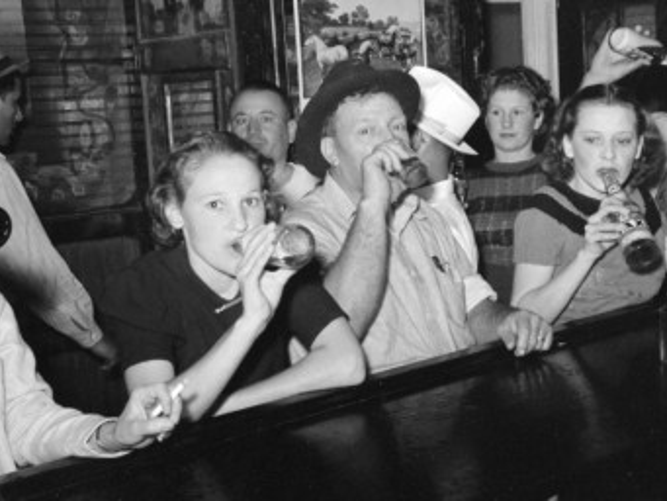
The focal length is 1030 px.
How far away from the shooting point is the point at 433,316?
2627 millimetres

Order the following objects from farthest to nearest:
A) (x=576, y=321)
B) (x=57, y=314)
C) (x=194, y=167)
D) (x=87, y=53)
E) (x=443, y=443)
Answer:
(x=87, y=53), (x=57, y=314), (x=576, y=321), (x=194, y=167), (x=443, y=443)

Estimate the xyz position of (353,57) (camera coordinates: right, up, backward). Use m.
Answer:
(0.08, 0.82, -4.36)

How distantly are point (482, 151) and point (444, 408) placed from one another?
3075 millimetres

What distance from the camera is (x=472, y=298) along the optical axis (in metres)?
2.76

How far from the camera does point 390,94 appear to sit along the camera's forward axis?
108 inches

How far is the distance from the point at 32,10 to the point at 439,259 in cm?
270

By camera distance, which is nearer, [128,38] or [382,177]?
[382,177]

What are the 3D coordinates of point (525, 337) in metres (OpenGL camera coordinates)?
(0.44, -0.20, -2.33)

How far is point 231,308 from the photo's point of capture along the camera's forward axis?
2.15 metres

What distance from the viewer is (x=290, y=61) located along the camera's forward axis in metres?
4.23

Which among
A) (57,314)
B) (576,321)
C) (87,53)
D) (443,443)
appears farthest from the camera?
(87,53)

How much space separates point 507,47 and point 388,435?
3856 millimetres

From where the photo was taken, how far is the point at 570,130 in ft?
9.40

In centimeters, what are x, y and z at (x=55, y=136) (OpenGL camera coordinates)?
(-126, 52, -473)

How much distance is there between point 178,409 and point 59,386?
9.51ft

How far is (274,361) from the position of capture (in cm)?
226

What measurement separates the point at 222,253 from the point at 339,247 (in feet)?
2.00

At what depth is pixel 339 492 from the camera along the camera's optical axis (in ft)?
5.29

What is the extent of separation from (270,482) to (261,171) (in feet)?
2.47

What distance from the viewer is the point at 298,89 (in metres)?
4.23

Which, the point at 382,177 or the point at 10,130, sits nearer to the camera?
the point at 382,177

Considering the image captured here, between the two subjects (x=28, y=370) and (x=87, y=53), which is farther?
(x=87, y=53)
